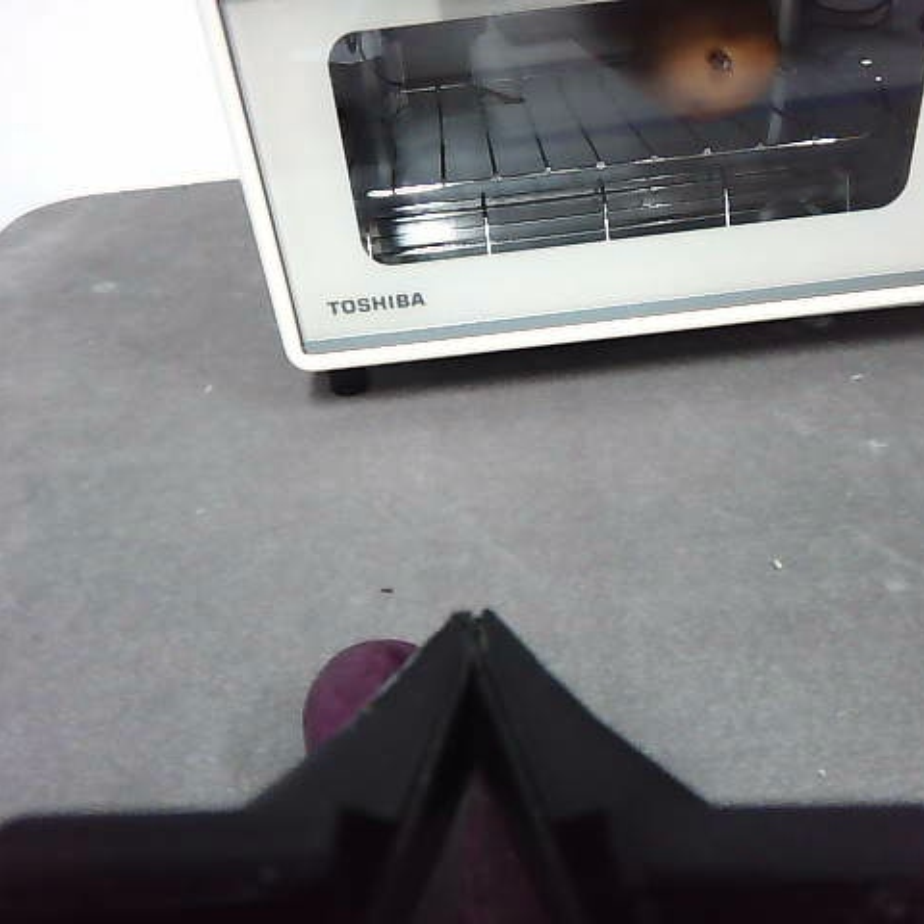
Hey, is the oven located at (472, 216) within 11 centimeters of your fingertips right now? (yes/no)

No

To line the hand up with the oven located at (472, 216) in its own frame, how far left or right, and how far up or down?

Left: 0.1 centimeters; up: 4.1 centimeters

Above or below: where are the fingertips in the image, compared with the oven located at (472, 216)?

Below

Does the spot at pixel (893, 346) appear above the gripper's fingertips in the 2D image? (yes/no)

Yes

